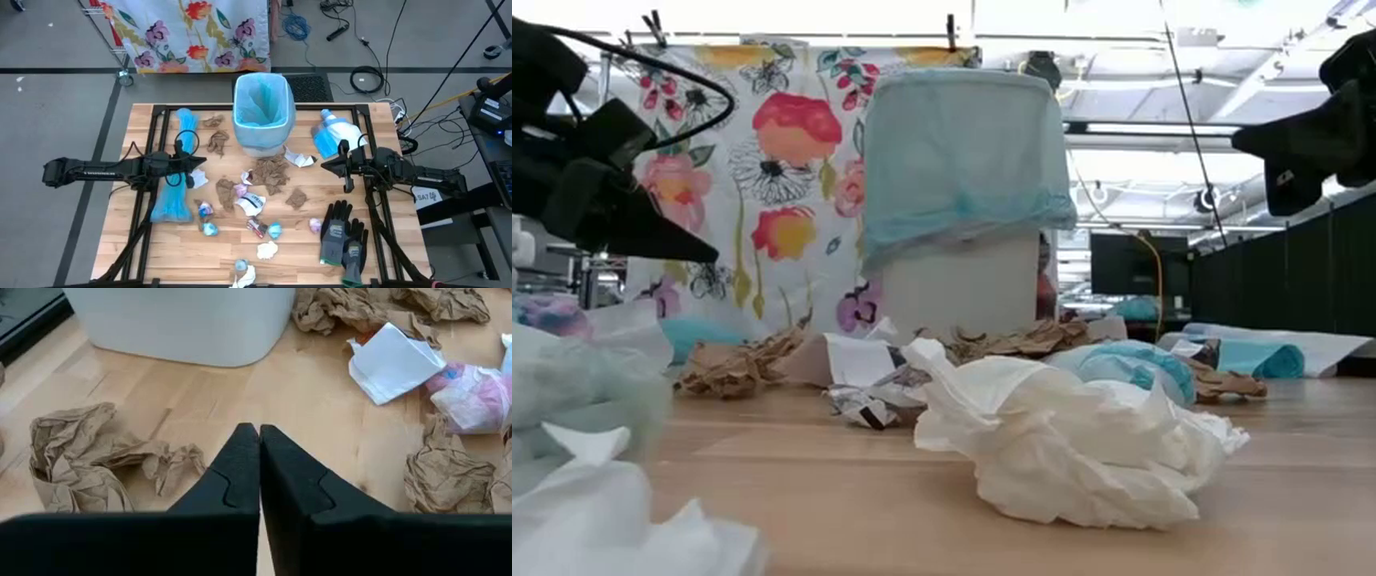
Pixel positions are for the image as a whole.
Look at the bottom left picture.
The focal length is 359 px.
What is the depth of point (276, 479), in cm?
7.7
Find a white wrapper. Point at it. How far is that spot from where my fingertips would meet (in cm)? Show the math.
Where the fingertips would meet: at (262, 443), depth ≈ 11.0 cm
White wrapper: at (393, 363), depth ≈ 24.3 cm
Forward = object depth - fingertip depth = 24.3 - 11.0 = 13.3 cm
Right of the fingertips ≈ 10.1 cm
Down from the fingertips ≈ -3.1 cm
Straight-line distance = sqrt(forward^2 + right^2 + down^2) = sqrt(13.3^2 + 10.1^2 + (-3.1)^2) = 17.0 cm
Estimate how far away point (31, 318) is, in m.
0.38
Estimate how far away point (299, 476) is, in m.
0.07
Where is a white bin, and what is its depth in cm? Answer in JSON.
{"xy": [172, 290], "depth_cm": 25.7}
